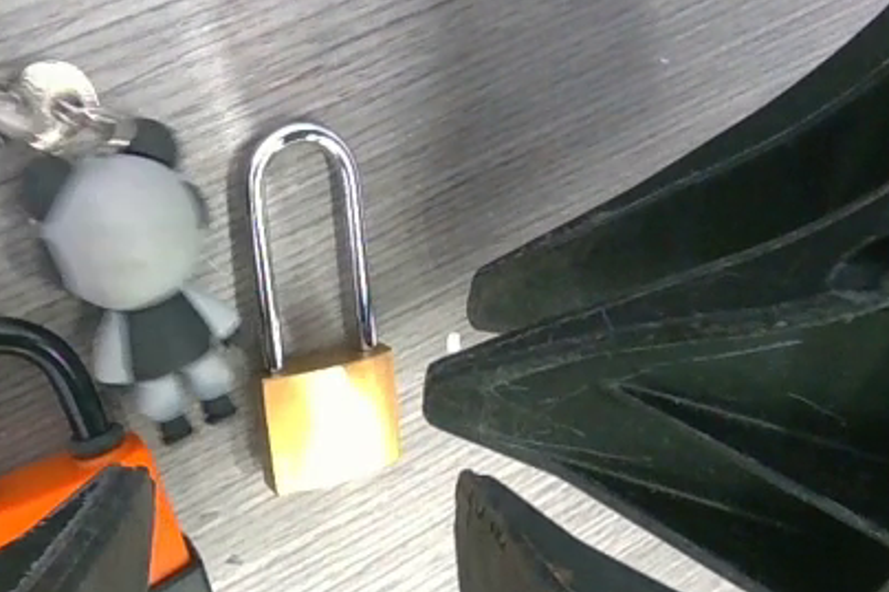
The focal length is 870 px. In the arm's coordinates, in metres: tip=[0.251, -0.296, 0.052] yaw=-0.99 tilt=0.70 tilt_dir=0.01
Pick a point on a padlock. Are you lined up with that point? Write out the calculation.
Padlock: pixel (331, 401)
Where the gripper would land if lowered vertically: (233, 419)
Error right in the picture ≈ 0.017 m
Error up in the picture ≈ 0.006 m
Picture right, in the arm's axes = (cos(yaw), sin(yaw)) = (cos(-0.99), sin(-0.99)) = (0.549, -0.836)
Picture up, in the arm's axes = (-sin(yaw), cos(yaw)) = (0.836, 0.549)
Move = error right × picture right + error up × picture up = 0.017 × (0.549, -0.836) + 0.006 × (0.836, 0.549) = (0.014, -0.011) m
Goal = tip + move = (0.251, -0.296) + (0.014, -0.011) = (0.265, -0.307) m
Distance to move = √(0.014² + (-0.011)²) = 0.018 m
Lined up (within 0.02 m)? 0.018 < 0.02, so yes
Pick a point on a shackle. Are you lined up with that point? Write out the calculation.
Shackle: pixel (291, 135)
Where the gripper would land if lowered vertically: (233, 419)
Error right in the picture ≈ 0.012 m
Error up in the picture ≈ 0.058 m
Picture right, in the arm's axes = (cos(yaw), sin(yaw)) = (cos(-0.99), sin(-0.99)) = (0.549, -0.836)
Picture up, in the arm's axes = (-sin(yaw), cos(yaw)) = (0.836, 0.549)
Move = error right × picture right + error up × picture up = 0.012 × (0.549, -0.836) + 0.058 × (0.836, 0.549) = (0.055, 0.022) m
Goal = tip + move = (0.251, -0.296) + (0.055, 0.022) = (0.306, -0.274) m
Distance to move = √(0.055² + 0.022²) = 0.059 m
Lined up (within 0.02 m)? 0.059 ≥ 0.02, so no
